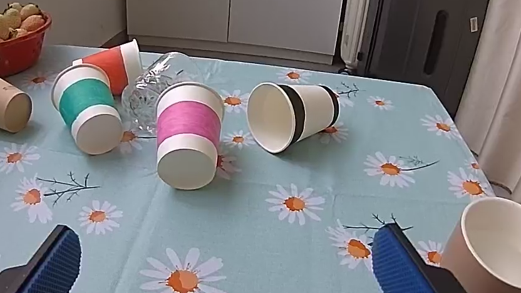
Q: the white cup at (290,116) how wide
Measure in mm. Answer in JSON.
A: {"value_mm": 67}
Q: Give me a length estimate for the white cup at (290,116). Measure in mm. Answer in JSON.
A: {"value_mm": 106}
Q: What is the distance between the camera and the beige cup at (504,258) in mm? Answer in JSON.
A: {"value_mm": 235}
